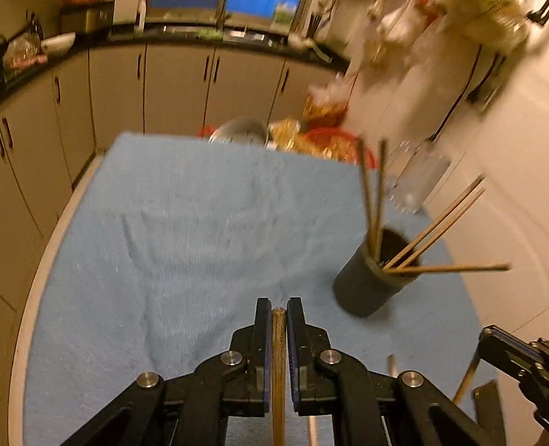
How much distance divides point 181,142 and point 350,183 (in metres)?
0.36

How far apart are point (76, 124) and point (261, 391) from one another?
1593mm

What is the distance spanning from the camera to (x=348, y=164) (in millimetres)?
607

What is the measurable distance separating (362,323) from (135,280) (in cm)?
29.6

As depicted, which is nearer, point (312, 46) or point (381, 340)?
point (381, 340)

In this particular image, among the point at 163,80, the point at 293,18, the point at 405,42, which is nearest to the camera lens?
the point at 405,42

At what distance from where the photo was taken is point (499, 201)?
0.46m

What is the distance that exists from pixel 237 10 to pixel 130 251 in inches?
74.38

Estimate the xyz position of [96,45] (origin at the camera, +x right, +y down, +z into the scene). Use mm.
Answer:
(-931, -953, 934)

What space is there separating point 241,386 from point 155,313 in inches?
9.31

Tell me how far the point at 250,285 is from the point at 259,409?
0.26 m

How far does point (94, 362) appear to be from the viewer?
203mm

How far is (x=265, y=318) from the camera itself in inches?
4.10

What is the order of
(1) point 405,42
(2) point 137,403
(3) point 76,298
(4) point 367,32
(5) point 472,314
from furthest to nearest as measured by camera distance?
1. (4) point 367,32
2. (1) point 405,42
3. (5) point 472,314
4. (3) point 76,298
5. (2) point 137,403

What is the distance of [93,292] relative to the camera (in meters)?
0.25

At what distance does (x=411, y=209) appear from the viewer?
540mm

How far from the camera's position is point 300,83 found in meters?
1.31

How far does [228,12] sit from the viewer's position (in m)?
1.42

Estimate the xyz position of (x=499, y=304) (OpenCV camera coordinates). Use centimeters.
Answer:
(51.4, 17.6, 42.4)

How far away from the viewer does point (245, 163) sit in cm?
49.6

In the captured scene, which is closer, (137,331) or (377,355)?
(137,331)

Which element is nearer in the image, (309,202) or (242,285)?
(242,285)

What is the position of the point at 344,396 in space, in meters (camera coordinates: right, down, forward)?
(0.019, 0.047, 0.060)
